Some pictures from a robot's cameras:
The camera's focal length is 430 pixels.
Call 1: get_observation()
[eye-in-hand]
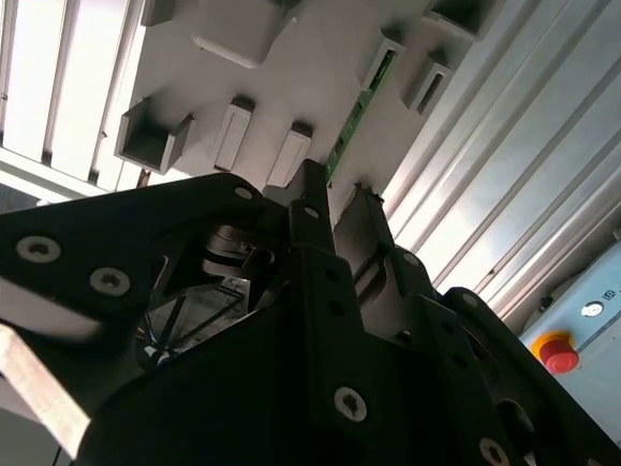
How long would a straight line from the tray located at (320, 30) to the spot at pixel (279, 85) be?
That's roughly 4.6 cm.
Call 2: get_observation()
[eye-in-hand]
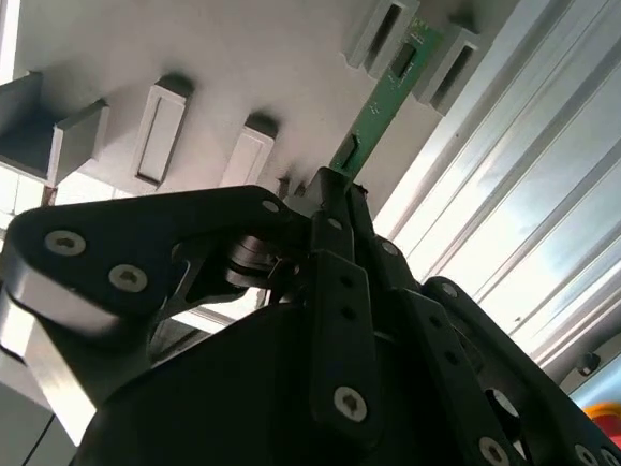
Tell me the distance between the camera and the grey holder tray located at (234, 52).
20.1 cm or so.
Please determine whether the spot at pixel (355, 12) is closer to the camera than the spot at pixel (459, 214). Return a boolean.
true
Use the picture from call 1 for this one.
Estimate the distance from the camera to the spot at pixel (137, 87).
30.6 cm, roughly.
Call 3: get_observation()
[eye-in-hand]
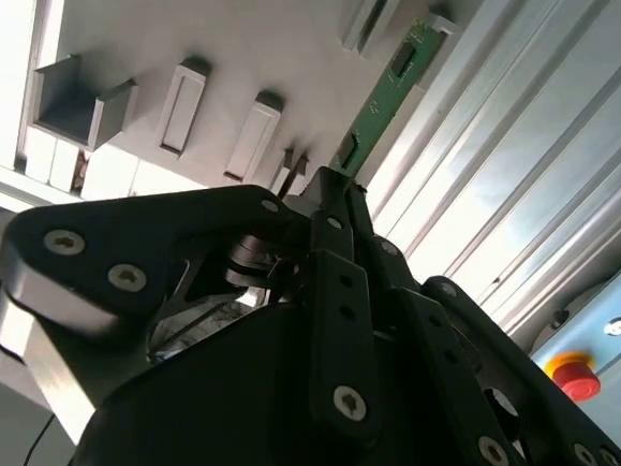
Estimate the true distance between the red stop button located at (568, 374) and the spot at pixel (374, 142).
I'd say 25.9 cm.
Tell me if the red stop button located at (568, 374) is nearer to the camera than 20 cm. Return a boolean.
false
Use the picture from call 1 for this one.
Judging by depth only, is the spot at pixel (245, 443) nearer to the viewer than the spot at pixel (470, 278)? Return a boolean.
true
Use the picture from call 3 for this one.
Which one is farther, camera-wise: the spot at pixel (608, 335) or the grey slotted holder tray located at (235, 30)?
It's the spot at pixel (608, 335).
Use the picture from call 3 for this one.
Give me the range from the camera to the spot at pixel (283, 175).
25.8 cm, roughly.
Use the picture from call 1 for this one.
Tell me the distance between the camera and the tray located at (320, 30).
Roughly 28.1 cm from the viewpoint.
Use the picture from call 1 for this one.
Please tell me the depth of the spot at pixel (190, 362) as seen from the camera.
Somewhere near 7.0 cm.
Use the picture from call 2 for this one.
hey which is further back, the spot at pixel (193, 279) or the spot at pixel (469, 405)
Farther: the spot at pixel (193, 279)
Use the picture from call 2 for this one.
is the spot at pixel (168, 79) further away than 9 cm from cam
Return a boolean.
true
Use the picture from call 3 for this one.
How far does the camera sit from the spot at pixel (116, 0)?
Approximately 22.7 cm.
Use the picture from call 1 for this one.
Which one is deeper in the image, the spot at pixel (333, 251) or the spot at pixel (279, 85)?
My answer is the spot at pixel (279, 85).
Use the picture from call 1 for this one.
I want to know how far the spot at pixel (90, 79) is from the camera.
31.2 cm, roughly.
